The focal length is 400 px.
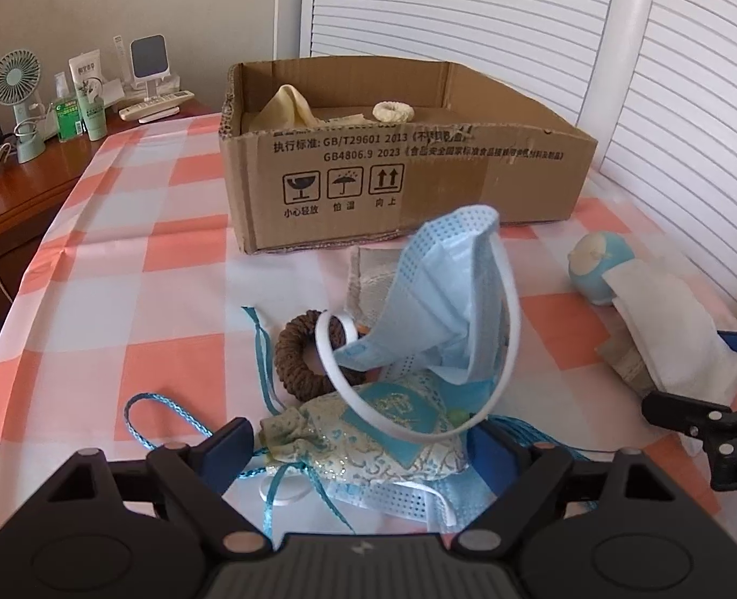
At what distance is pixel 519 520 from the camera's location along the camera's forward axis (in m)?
0.06

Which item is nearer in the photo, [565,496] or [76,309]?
[565,496]

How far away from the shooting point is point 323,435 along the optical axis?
0.433ft

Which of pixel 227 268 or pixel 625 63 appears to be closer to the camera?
pixel 227 268

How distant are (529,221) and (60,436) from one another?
325mm

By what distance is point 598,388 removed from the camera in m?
0.18

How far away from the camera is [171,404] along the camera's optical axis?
0.523 feet

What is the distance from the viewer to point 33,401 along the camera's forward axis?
0.481 feet

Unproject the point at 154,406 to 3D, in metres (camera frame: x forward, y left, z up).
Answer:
(0.159, 0.098, -0.047)

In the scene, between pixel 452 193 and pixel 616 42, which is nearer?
pixel 452 193

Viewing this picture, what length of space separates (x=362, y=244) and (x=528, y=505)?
20.2cm

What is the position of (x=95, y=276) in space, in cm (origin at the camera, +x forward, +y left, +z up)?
(21.2, 17.3, 1.8)

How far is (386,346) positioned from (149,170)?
0.31 m

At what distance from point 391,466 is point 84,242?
0.26 metres

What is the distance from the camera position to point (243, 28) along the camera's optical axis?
0.78 m

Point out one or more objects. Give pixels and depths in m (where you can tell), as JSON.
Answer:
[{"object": "grey mask", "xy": [369, 284], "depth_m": 0.185}, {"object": "cream scrunchie", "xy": [392, 110], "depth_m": 0.391}, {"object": "crumpled blue face mask", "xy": [446, 302]}, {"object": "brown scrunchie", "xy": [307, 361], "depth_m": 0.174}, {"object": "wooden nightstand", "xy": [28, 183]}, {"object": "small fan", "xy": [17, 92]}]

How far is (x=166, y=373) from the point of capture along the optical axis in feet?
0.57

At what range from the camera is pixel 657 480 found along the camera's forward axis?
0.07 m
